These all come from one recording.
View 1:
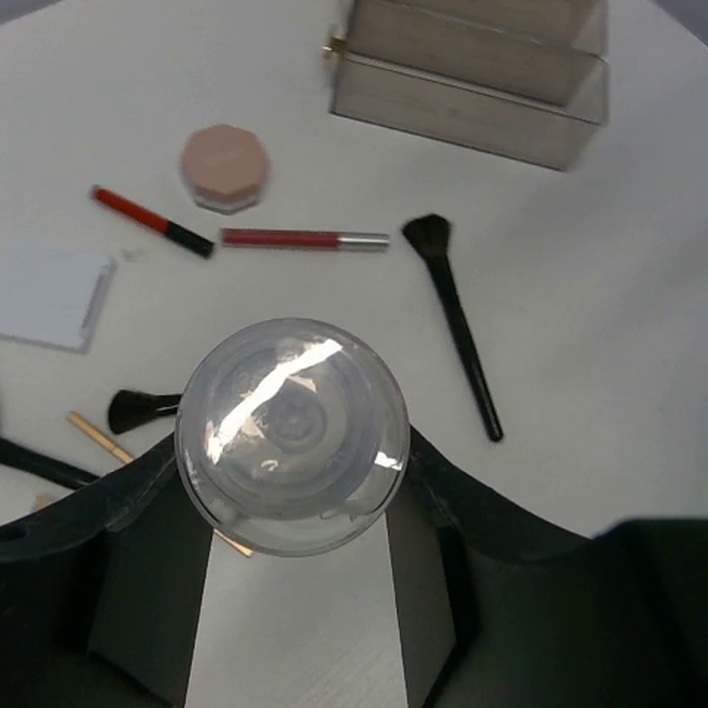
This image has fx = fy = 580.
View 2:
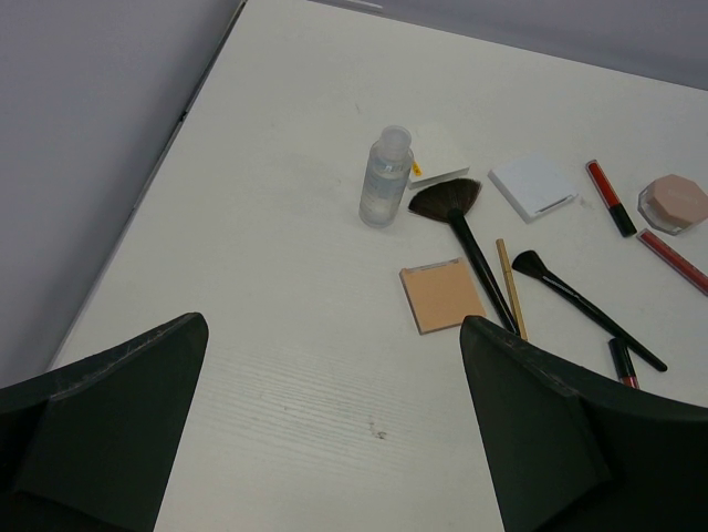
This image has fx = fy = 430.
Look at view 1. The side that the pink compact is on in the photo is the left.
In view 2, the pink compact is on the right.
